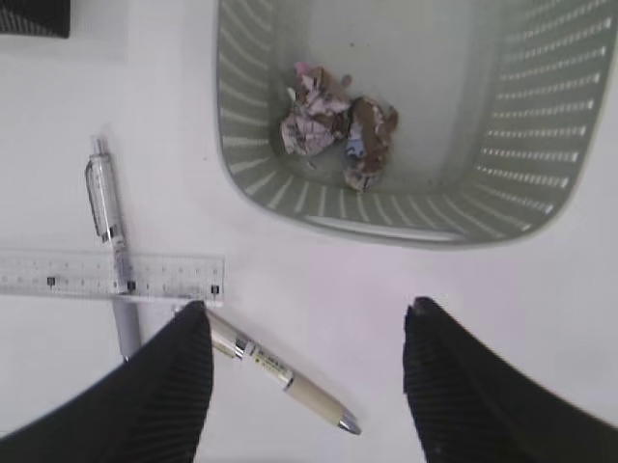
**Question:** Is the point at (249, 61) at less than 590 millimeters from the camera? Reply YES or NO.
**Answer:** YES

**Question:** depth of the point at (363, 277)
Use mm. Digits only.
**Answer:** 286

**Question:** How far away from the viewer does the point at (23, 209) sit? Use mm. Digits only.
**Answer:** 283

